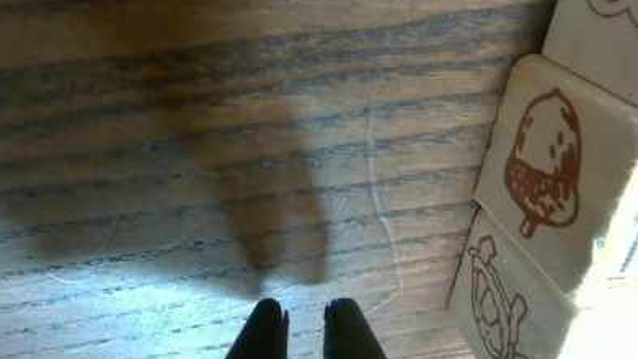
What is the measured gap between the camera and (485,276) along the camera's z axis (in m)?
0.10

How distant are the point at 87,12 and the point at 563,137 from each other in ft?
0.23

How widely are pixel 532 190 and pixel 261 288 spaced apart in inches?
2.05

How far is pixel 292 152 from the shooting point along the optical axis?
0.09 metres

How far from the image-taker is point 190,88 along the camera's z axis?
8.0 cm

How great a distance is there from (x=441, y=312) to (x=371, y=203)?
3.7cm

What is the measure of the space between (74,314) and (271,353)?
0.04 m

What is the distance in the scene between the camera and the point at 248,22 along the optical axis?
76mm

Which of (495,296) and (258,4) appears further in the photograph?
(495,296)

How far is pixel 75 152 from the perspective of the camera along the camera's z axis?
0.263 ft

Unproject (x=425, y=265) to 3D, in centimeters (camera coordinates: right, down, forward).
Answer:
(2.2, 1.7, 11.2)

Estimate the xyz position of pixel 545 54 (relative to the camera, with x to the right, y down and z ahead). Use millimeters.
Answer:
(38, -21, 89)

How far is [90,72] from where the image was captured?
75 millimetres

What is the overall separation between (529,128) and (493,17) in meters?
0.02

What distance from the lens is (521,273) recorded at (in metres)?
0.09

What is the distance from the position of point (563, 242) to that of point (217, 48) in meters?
0.06

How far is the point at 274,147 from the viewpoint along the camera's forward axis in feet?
0.29

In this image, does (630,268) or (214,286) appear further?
(214,286)

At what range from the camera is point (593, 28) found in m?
0.08

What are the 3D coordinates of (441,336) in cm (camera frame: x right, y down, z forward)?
(2.8, 3.6, 12.5)

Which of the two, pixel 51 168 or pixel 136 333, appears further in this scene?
pixel 136 333
